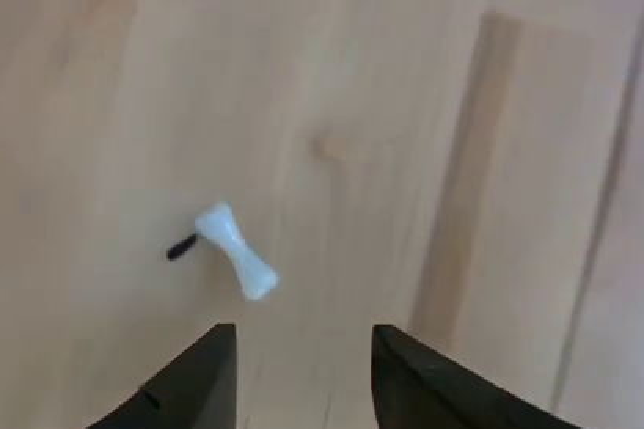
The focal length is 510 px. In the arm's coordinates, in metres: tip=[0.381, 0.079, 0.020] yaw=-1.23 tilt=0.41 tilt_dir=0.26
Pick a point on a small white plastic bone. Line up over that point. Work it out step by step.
Small white plastic bone: pixel (237, 250)
Going straight down, the gripper lands at: (305, 344)
Error right in the image ≈ -0.017 m
Error up in the image ≈ 0.024 m
Image right, in the arm's axes = (cos(yaw), sin(yaw)) = (cos(-1.23), sin(-1.23)) = (0.334, -0.942)
Image up, in the arm's axes = (-sin(yaw), cos(yaw)) = (0.942, 0.334)
Move = error right * image right + error up * image up = -0.017 * (0.334, -0.942) + 0.024 * (0.942, 0.334) = (0.017, 0.024) m
Goal = tip + move = (0.381, 0.079) + (0.017, 0.024) = (0.398, 0.103) m
Length of the move = sqrt(0.017^2 + 0.024^2) = 0.029 m
Lined up before moving (within 0.02 m)? 0.029 >= 0.02, so no
